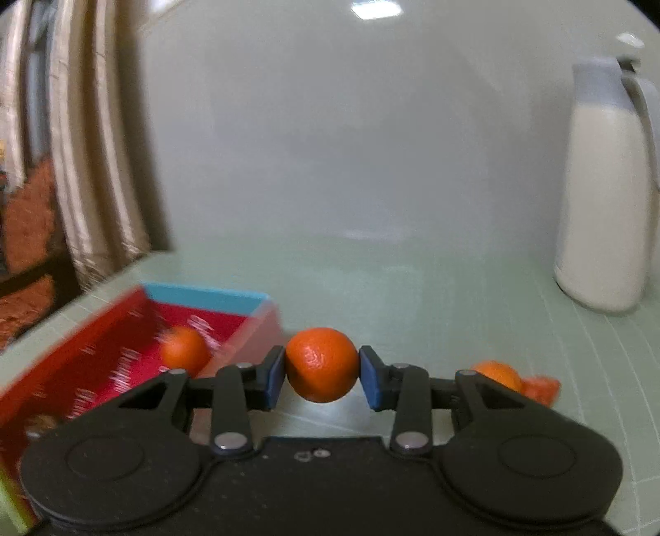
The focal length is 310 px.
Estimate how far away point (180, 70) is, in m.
0.451
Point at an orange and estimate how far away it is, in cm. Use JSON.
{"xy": [321, 358], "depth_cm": 11.6}
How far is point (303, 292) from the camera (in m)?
0.355
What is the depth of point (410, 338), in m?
0.257
